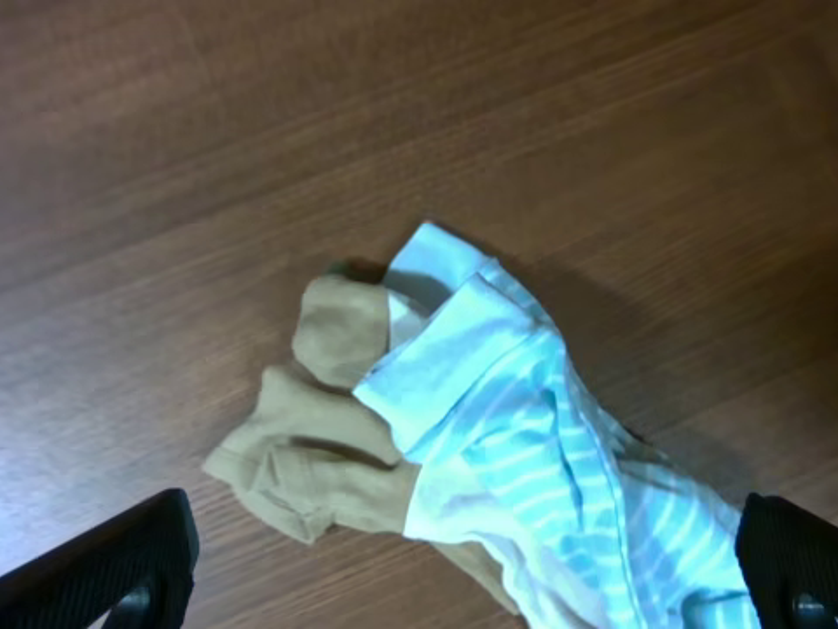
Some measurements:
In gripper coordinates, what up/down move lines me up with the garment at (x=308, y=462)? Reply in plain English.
The up/down offset of the garment at (x=308, y=462) from the tool axis, in the gripper frame, is 0.077 m down.
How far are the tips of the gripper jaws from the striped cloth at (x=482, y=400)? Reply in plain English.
The Euclidean distance from the gripper fingertips to the striped cloth at (x=482, y=400) is 0.116 m.
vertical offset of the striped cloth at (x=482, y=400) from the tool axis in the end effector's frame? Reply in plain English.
The gripper's vertical error to the striped cloth at (x=482, y=400), expressed in its own frame, is 0.046 m down.
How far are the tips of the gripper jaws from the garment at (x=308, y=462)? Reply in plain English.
The Euclidean distance from the gripper fingertips to the garment at (x=308, y=462) is 0.150 m.
